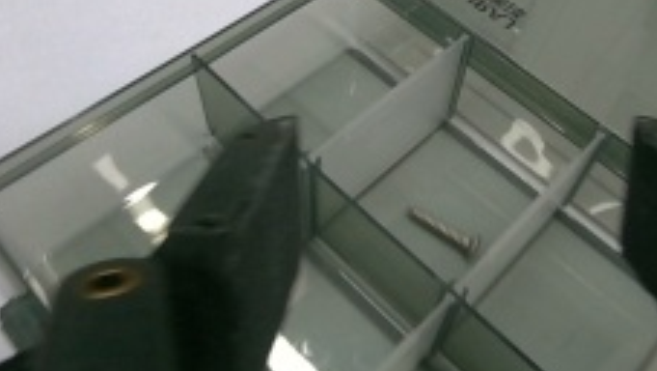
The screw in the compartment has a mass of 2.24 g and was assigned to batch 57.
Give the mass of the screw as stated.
The screw's mass is 2.24 g.

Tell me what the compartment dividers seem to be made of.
They seem to be made of clear plastic.

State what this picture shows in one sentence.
A close-up of a transparent divided box holding a small metal screw, with dark gripper fingers in the foreground.

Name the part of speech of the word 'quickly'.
The word 'quickly' is an adverb.

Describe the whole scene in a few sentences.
A clear plastic organizer with several compartments lies on a pale surface, and a single small screw rests in one of the compartments. Dark gripper fingers reach into the view from the left and right, with a brass-colored ring visible on the left one.

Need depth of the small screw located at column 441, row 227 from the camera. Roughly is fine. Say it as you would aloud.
eight inches

